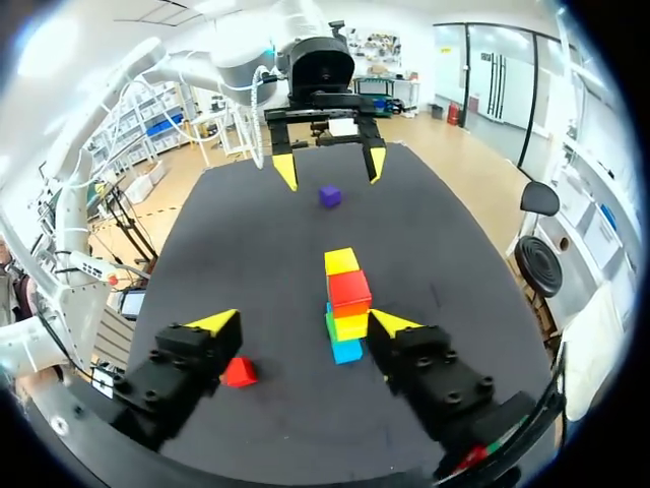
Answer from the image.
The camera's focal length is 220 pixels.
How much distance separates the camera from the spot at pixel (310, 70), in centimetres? 17.5 cm.
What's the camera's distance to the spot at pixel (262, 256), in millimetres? 352 mm.
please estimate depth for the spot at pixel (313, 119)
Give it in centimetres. 23.8 cm.
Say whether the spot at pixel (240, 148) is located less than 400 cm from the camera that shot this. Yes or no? Yes.
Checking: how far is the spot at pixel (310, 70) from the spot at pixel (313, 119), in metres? 0.069 m.
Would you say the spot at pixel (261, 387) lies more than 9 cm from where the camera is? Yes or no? Yes.
